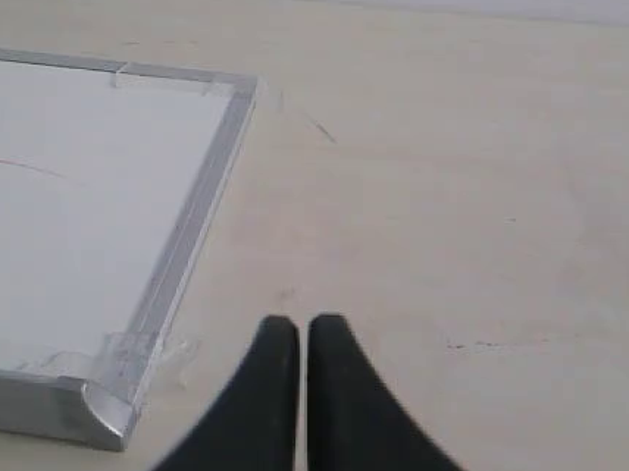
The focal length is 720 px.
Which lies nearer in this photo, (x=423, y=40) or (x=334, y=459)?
(x=334, y=459)

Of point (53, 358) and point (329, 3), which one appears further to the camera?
point (329, 3)

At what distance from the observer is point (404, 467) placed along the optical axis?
8.0 centimetres

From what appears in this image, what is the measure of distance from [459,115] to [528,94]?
0.065 metres

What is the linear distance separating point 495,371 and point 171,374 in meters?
0.146

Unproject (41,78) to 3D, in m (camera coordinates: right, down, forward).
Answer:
(-0.198, -0.114, 0.520)

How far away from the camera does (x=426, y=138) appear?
48.2 centimetres

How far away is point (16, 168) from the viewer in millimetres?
437

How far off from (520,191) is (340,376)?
0.365m

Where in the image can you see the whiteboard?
(22, 245)

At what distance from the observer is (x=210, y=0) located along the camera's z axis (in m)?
0.641

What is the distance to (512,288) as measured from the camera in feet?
1.242

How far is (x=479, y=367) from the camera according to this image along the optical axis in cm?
33.9

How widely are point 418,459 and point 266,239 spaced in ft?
1.050

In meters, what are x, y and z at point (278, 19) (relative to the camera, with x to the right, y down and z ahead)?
(-0.031, -0.187, 0.615)

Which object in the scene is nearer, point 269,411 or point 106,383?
point 269,411

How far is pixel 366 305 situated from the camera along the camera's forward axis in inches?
14.34

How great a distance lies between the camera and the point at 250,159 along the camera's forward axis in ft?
1.497
